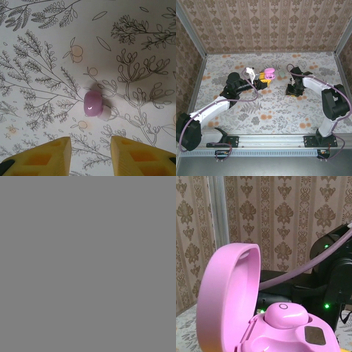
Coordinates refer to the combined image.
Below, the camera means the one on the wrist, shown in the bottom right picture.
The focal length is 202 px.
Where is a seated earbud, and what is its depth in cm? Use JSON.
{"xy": [285, 315], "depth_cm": 9.0}
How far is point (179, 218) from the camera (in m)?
0.624
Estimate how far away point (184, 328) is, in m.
0.578
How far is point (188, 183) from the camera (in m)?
0.629
